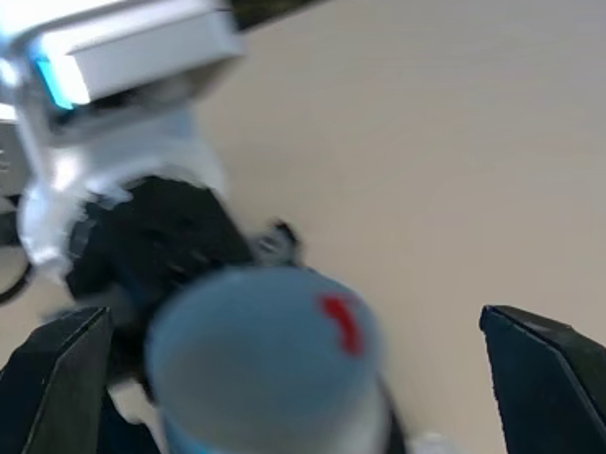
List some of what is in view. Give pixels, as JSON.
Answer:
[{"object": "cap", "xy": [262, 355]}]

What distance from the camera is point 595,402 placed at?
0.088 m

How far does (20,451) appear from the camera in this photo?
74 millimetres

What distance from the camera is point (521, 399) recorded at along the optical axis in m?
0.108

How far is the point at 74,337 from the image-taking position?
10.2 cm

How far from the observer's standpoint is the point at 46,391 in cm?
8.5
